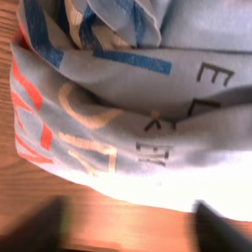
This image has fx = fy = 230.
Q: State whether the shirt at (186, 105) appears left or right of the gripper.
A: Right.
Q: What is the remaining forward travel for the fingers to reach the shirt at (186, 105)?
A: 0.022 metres.
